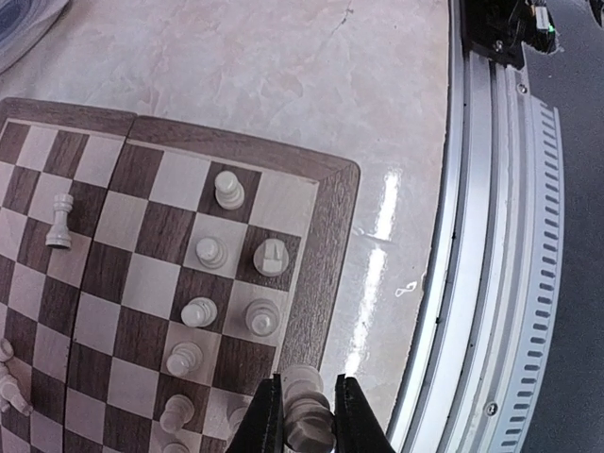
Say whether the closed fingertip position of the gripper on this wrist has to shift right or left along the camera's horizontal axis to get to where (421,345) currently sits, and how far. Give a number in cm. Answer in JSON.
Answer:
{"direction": "right", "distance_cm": 7.7}

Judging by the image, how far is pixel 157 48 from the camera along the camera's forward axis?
8.74 inches

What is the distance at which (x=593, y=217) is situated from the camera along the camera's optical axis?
0.769 ft

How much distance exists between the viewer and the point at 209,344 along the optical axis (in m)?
0.17

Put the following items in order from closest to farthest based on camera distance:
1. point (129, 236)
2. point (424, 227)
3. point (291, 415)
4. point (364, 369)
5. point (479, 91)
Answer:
1. point (291, 415)
2. point (129, 236)
3. point (364, 369)
4. point (424, 227)
5. point (479, 91)

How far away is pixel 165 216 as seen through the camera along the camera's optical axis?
175mm

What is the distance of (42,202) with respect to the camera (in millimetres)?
167

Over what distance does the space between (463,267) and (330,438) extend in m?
0.18

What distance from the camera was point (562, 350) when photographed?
0.685 ft

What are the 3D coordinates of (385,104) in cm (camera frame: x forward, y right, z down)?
(23.2, 6.1, -9.1)

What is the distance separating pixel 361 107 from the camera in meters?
0.23

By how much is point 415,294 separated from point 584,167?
0.23 meters

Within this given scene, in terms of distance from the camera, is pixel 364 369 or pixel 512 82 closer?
pixel 364 369

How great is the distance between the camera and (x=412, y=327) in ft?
0.67

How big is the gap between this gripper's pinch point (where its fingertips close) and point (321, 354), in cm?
8.1

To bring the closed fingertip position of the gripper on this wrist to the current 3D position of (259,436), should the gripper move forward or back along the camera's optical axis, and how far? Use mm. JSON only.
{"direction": "back", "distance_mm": 31}

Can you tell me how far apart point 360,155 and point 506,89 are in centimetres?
17.0

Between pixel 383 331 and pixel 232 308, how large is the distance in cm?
9.7

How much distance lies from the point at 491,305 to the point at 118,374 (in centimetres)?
24.8

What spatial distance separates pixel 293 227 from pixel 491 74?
0.24 metres

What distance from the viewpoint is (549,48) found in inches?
10.70

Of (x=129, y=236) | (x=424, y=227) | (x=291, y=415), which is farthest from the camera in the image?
(x=424, y=227)

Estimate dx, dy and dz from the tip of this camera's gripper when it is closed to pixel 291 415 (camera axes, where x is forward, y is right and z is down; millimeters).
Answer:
(-14, -5, 0)

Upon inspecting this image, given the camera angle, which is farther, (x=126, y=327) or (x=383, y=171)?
(x=383, y=171)

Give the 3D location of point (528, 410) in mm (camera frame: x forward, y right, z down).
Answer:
(197, 181, 147)

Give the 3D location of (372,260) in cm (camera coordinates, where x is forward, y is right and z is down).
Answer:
(20.9, 4.4, 2.1)

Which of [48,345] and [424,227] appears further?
[424,227]
